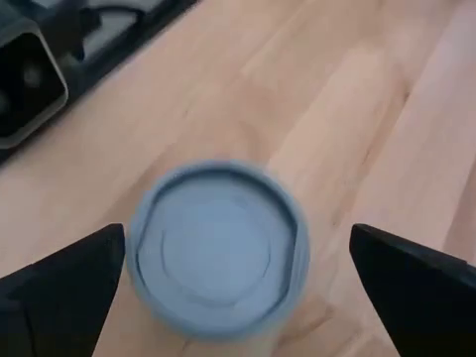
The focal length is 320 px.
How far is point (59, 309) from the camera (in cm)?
6.9
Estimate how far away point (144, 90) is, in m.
0.18
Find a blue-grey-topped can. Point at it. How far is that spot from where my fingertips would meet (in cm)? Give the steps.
Where the fingertips would meet: at (244, 235), depth ≈ 10.9 cm
Blue-grey-topped can: at (217, 243), depth ≈ 11.3 cm
Ahead = object depth - fingertip depth = 11.3 - 10.9 = 0.4 cm
Right of the fingertips ≈ -0.9 cm
Down from the fingertips ≈ 0.3 cm
Straight-line distance = √(ahead² + right² + down²) = √(0.4² + (-0.9)² + 0.3²) = 1.0 cm
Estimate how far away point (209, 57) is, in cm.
19.4
